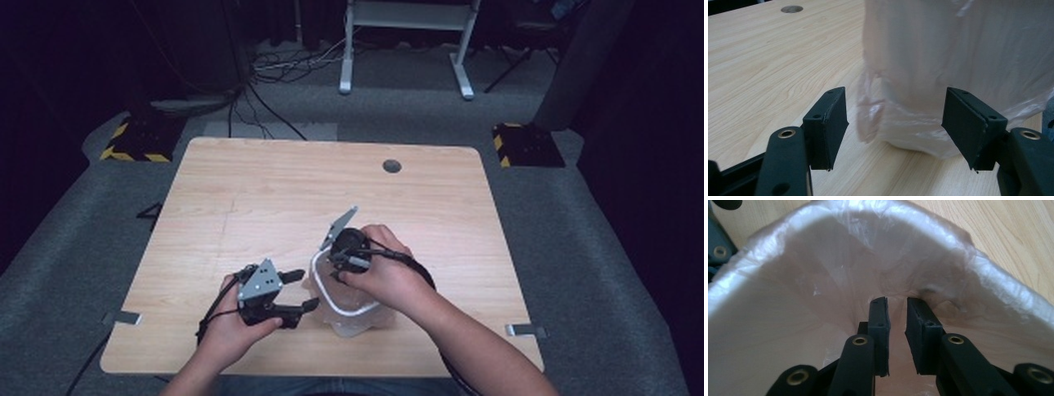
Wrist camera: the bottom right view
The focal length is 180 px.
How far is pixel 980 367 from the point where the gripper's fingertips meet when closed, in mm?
64

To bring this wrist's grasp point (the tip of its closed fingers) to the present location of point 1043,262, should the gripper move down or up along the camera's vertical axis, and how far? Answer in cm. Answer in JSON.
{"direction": "up", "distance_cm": 5.2}

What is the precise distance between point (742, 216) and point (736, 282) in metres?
0.215

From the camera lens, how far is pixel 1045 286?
8.72 inches

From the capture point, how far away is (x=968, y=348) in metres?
0.063

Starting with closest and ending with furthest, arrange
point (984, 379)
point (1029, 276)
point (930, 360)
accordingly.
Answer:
point (984, 379), point (930, 360), point (1029, 276)

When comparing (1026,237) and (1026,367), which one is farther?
(1026,237)

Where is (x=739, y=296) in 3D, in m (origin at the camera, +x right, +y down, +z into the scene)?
(-0.056, -0.001, 0.070)

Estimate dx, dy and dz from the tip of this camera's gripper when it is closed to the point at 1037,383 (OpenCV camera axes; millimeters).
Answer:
(36, 18, -62)

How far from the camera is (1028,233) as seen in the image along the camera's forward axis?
0.233 metres

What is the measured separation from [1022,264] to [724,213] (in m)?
0.383

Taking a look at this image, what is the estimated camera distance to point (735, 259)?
0.075 meters

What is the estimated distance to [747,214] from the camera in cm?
22.1

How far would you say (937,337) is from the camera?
7.3 centimetres

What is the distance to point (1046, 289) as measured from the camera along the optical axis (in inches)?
8.70

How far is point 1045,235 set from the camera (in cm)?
23.3

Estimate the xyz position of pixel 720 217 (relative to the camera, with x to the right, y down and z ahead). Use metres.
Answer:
(-0.199, -0.100, 0.220)

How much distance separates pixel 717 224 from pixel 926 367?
126 millimetres

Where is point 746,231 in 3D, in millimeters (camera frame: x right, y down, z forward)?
(-166, -82, 218)

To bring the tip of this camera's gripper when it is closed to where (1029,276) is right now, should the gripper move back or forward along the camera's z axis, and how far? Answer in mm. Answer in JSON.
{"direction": "forward", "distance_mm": 111}

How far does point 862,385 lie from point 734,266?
0.227 ft

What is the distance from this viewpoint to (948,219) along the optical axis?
231mm

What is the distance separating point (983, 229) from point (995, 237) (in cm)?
1.8

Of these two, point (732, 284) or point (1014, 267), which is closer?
point (732, 284)

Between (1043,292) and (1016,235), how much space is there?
7.9 centimetres

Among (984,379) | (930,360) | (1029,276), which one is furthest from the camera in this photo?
(1029,276)

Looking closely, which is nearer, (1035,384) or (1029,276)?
(1035,384)
